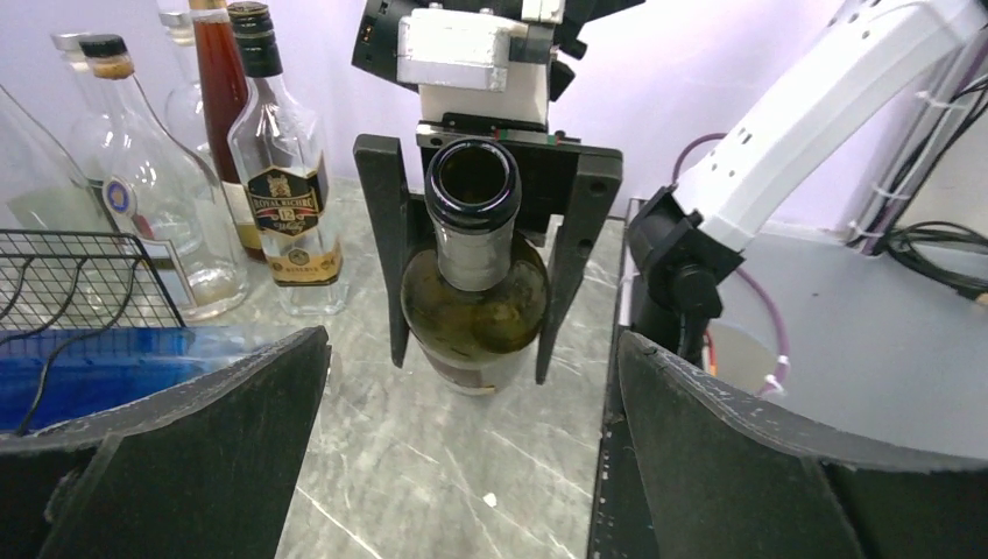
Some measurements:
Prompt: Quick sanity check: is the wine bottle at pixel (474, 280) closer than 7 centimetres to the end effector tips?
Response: yes

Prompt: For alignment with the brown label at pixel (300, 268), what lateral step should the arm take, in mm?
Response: 178 millimetres to the left

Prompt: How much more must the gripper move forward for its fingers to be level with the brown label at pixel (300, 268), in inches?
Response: around 9.0 inches

